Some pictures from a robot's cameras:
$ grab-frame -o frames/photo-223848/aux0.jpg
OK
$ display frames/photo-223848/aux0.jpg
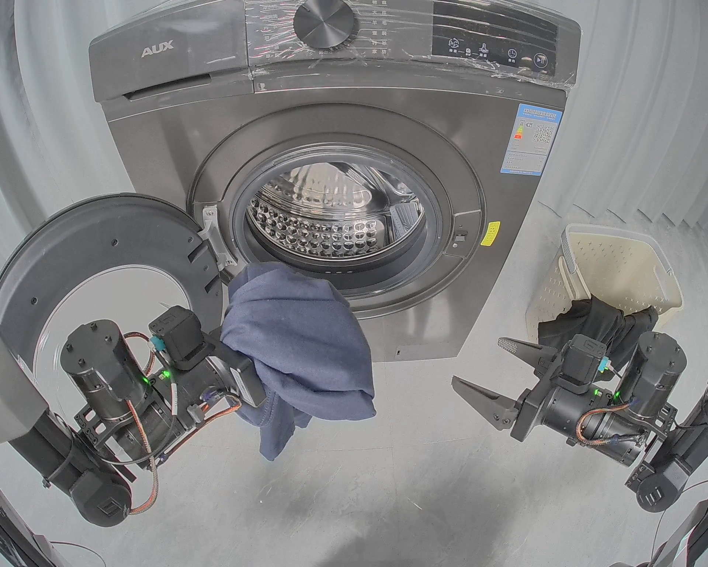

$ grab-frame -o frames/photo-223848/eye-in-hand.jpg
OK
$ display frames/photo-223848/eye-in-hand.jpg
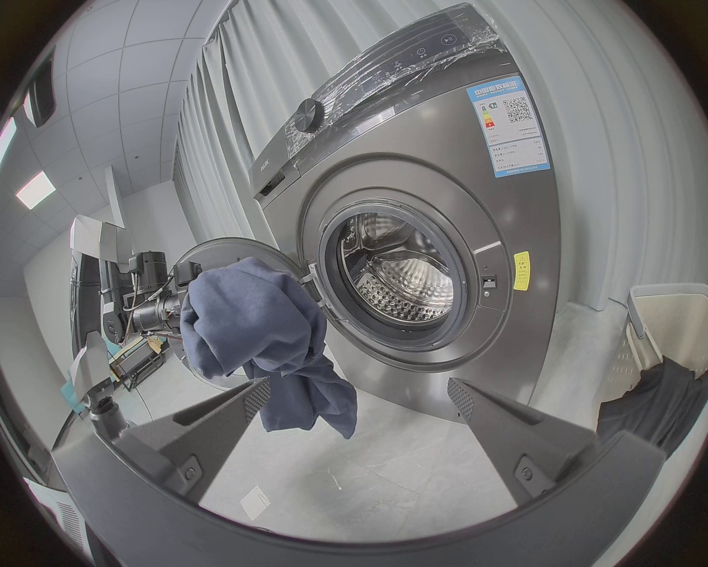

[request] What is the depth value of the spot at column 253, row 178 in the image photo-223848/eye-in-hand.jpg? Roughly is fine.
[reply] 43 cm
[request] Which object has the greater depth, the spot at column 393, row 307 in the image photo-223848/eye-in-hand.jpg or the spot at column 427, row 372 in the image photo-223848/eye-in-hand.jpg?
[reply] the spot at column 393, row 307 in the image photo-223848/eye-in-hand.jpg
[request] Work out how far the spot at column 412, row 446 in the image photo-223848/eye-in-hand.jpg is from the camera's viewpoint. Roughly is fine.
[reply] 43 cm
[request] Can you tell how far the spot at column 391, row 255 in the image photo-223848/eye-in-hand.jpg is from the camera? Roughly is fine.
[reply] 68 cm
